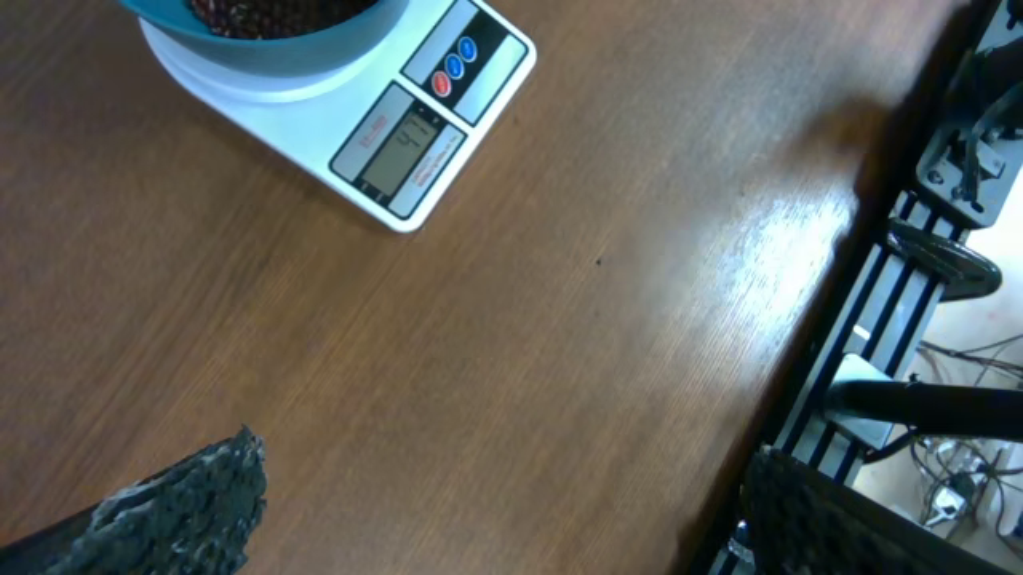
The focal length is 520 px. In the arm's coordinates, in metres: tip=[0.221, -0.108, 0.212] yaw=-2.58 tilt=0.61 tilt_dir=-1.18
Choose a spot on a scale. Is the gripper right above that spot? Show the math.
Scale: at (381, 122)
Going straight down, the gripper lands at: (467, 394)
Error right in the picture: about -0.056 m
Error up in the picture: about 0.161 m
Picture right, in the arm's axes = (cos(yaw), sin(yaw)) = (cos(-2.58), sin(-2.58)) = (-0.846, -0.533)
Picture up, in the arm's axes = (-sin(yaw), cos(yaw)) = (0.533, -0.846)
Move = error right * picture right + error up * picture up = -0.056 * (-0.846, -0.533) + 0.161 * (0.533, -0.846) = (0.133, -0.106) m
Target = tip + move = (0.221, -0.108) + (0.133, -0.106) = (0.354, -0.214) m
Length of the move = sqrt(0.133^2 + (-0.106)^2) = 0.170 m
Lined up (within 0.02 m)? 0.170 >= 0.02, so no
